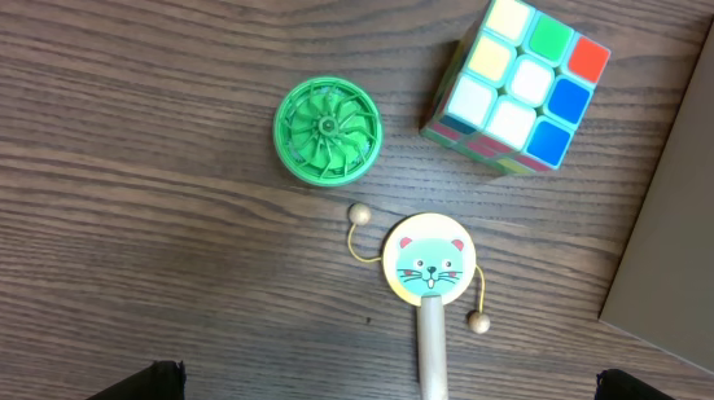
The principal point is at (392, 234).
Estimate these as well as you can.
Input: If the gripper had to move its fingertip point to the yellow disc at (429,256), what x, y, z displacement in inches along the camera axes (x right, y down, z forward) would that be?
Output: (0.8, -0.9, 5.0)
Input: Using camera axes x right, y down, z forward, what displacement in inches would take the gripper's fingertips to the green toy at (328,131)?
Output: (-1.1, -3.2, 4.0)
